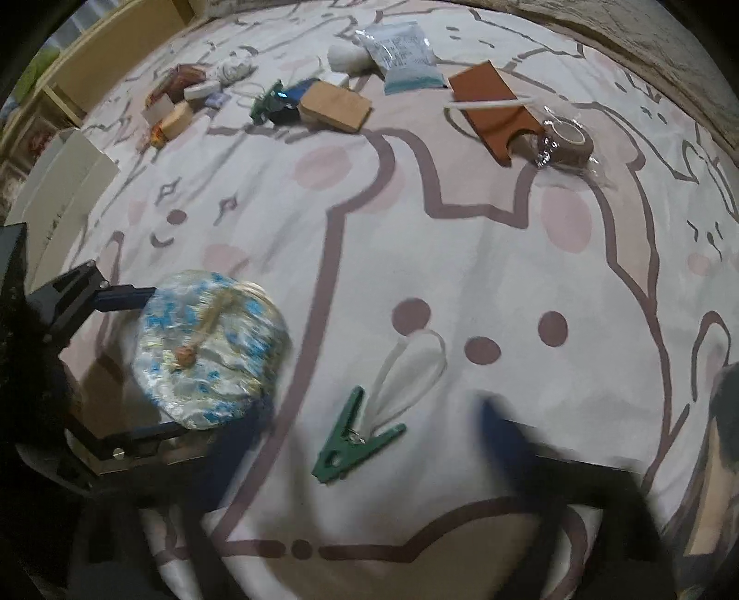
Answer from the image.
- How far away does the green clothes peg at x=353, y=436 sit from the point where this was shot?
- 134 millimetres
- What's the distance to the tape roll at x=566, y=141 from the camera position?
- 144 millimetres
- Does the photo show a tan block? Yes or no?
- yes
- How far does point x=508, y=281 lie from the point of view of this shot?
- 146 millimetres
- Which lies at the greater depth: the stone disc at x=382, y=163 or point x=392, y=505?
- I don't see a stone disc.
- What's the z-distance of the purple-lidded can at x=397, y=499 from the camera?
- I can't tell, because I don't see any purple-lidded can.
